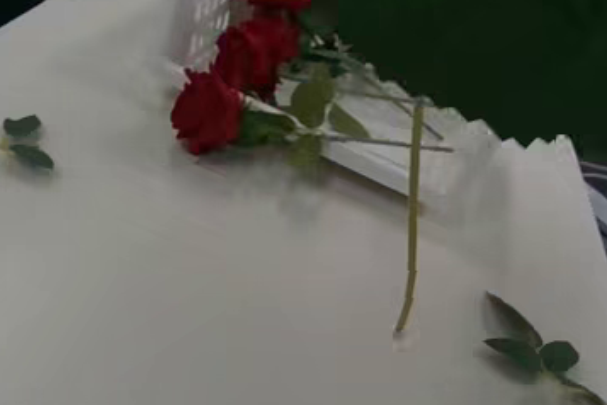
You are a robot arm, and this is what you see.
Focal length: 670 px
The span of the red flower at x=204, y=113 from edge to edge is 7 cm.
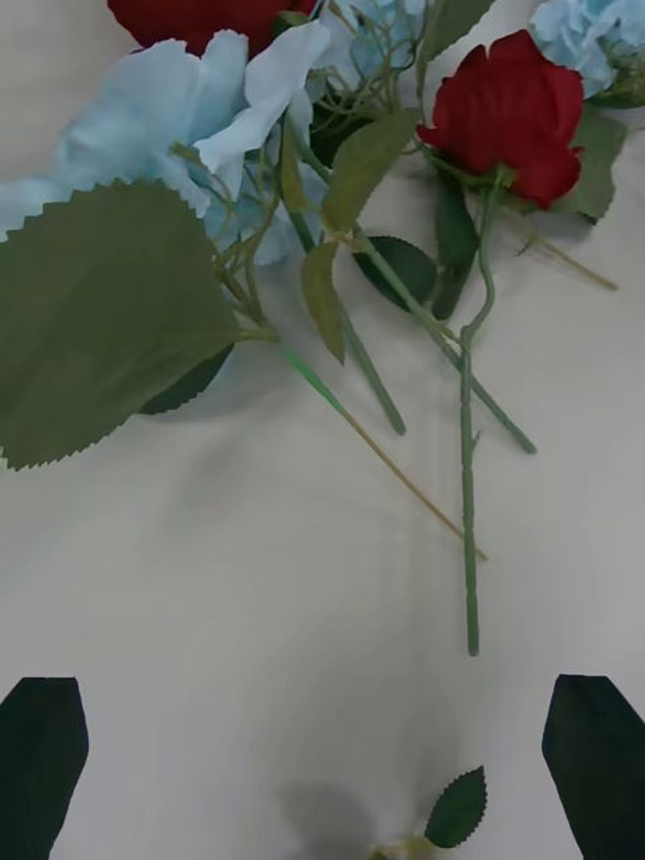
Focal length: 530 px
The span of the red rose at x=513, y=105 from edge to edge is 7 cm.
